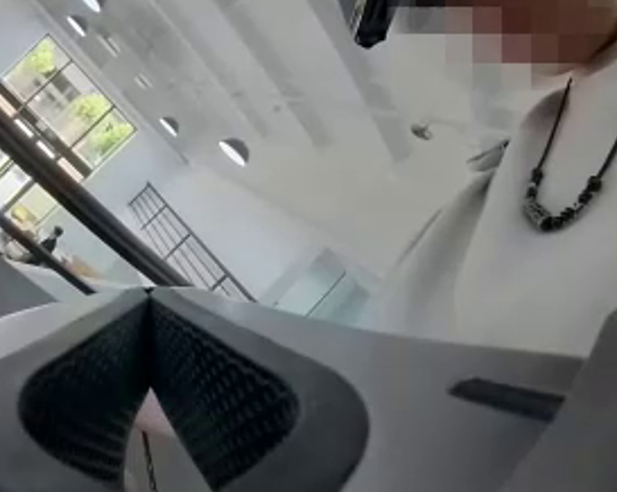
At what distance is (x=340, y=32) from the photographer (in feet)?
9.625

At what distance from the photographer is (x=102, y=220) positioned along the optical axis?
2.819ft

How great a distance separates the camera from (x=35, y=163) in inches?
25.55

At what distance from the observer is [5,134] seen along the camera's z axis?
0.571 metres

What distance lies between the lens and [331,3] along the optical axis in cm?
270.3
